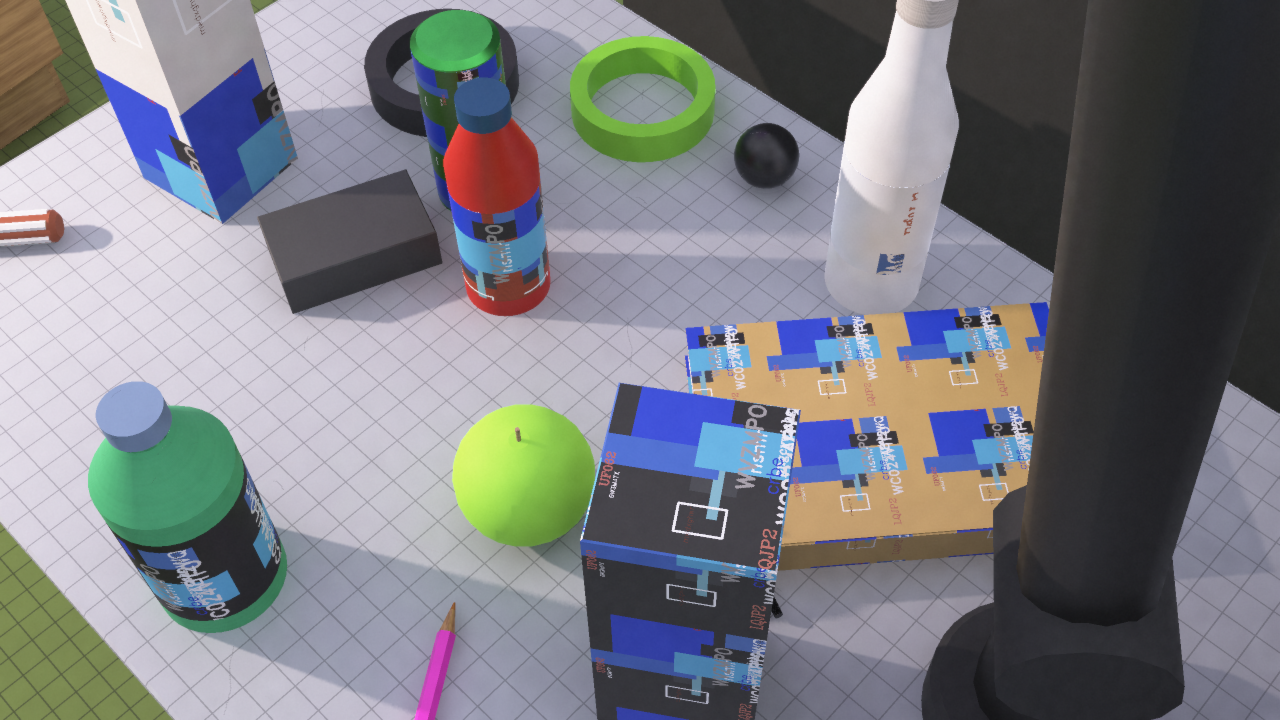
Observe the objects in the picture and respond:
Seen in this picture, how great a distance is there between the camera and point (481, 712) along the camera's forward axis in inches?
27.40

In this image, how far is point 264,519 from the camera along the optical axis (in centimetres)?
70.3

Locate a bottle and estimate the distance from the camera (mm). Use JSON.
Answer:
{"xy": [496, 202], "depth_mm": 762}

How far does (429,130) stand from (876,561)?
14.72 inches

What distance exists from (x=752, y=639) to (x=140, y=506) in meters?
0.289

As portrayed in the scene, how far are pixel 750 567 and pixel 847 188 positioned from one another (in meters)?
0.329

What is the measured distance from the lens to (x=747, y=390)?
77.6 centimetres

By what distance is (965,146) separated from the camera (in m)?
1.153

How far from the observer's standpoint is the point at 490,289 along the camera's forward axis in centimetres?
82.6

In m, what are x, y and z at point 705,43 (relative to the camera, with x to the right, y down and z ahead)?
(0.064, -0.307, 1.323)

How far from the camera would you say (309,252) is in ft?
2.746

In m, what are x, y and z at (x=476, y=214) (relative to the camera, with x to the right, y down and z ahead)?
(-0.093, -0.082, 0.772)

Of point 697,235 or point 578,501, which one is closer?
point 578,501

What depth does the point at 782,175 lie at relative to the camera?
88.2 cm

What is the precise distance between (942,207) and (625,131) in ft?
0.705

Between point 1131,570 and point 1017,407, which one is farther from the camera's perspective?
point 1017,407

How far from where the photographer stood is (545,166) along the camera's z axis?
921 millimetres

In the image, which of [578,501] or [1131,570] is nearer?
[1131,570]
